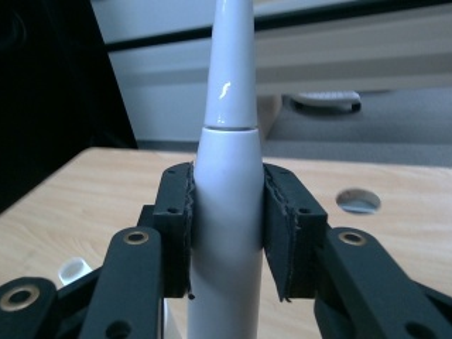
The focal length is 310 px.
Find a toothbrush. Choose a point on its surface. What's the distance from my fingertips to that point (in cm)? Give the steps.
Where the fingertips would meet: pixel (222, 187), depth ≈ 11.2 cm
Toothbrush: pixel (228, 205), depth ≈ 8.9 cm
Ahead = object depth - fingertip depth = 8.9 - 11.2 = -2.3 cm
Right of the fingertips ≈ 0.0 cm
Down from the fingertips ≈ 0.4 cm
Total distance = sqrt(ahead^2 + right^2 + down^2) = sqrt((-2.3)^2 + 0.0^2 + 0.4^2) = 2.3 cm
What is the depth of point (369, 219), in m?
0.347
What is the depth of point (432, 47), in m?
1.012
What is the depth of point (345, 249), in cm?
6.5
